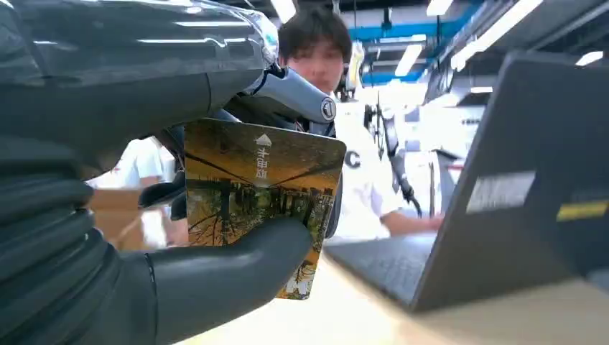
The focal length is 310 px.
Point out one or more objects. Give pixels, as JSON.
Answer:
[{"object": "card", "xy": [261, 193]}]

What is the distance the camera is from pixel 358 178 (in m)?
0.851

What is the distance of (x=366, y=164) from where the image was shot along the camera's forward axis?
87.8 cm

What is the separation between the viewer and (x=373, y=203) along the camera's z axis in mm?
852

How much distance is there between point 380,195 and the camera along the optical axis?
861 millimetres

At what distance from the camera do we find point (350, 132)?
907 millimetres

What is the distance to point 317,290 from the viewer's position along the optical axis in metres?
0.382
